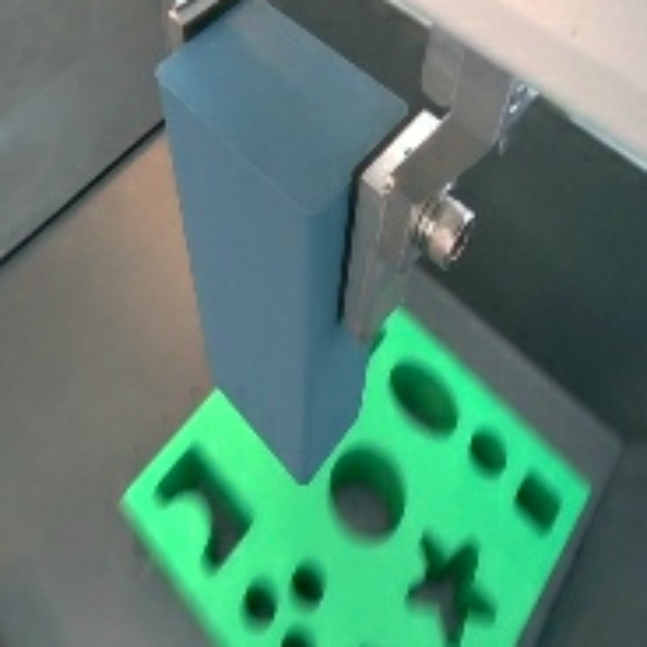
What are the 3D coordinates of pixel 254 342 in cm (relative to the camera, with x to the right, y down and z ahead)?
(-2.1, 0.4, 16.2)

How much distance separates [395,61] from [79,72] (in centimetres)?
31.1

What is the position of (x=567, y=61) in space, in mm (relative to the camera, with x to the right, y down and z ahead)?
(29, -24, 70)

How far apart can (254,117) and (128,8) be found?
0.527 meters

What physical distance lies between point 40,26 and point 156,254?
0.206m

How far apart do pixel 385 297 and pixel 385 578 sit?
257 mm

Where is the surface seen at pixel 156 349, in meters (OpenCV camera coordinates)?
(-0.146, 0.017, 0.468)

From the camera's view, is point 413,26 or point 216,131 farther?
point 413,26

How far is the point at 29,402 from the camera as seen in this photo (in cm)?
43.4

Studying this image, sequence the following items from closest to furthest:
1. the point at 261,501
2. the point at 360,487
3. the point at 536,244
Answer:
the point at 261,501, the point at 360,487, the point at 536,244

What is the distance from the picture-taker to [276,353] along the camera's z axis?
0.156 meters

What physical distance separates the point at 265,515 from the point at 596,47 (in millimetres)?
329

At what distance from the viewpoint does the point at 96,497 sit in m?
0.407

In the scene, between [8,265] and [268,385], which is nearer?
[268,385]

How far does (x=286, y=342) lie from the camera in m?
0.148

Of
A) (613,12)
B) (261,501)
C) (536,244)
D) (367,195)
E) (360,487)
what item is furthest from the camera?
(536,244)

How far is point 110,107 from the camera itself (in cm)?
54.8

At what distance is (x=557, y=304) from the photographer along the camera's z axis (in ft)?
1.534

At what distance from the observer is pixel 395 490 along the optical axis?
40.2 centimetres

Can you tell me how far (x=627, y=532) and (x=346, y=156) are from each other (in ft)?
1.290

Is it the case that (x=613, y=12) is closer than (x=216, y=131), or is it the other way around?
(x=613, y=12)

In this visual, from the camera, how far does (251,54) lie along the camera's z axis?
0.127 meters

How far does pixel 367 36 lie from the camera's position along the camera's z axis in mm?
500
